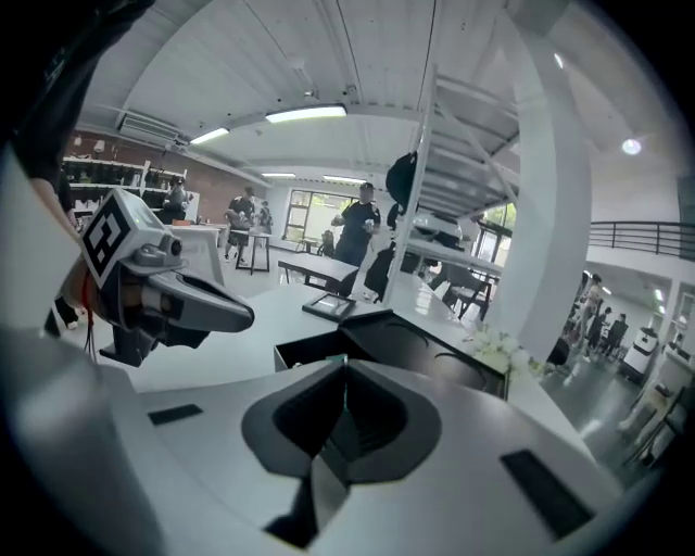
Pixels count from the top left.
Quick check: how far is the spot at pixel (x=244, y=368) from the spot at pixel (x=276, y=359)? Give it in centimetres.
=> 7.0
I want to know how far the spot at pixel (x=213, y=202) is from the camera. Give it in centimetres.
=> 362.2
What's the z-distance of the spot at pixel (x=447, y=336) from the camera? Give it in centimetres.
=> 44.8
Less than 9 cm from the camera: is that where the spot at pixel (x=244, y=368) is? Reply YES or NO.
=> NO.
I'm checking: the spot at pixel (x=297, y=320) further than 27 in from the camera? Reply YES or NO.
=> NO.
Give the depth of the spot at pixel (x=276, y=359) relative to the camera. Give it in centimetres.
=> 18.4
